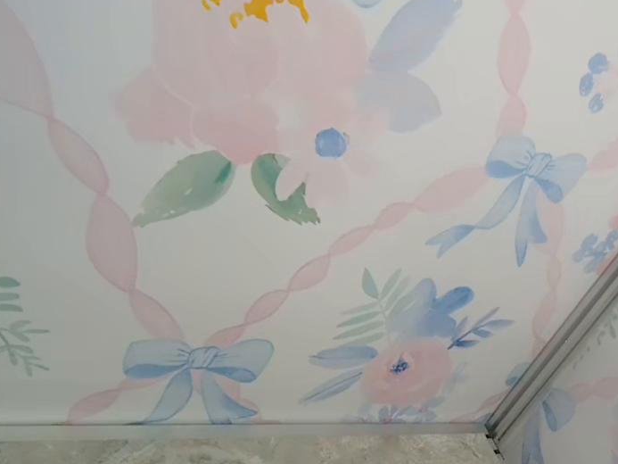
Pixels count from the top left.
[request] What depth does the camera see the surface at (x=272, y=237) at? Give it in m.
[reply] 0.606
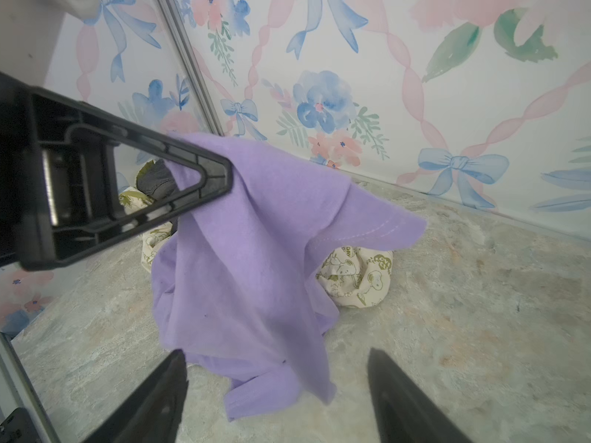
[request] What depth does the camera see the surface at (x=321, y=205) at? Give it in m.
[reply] 0.128
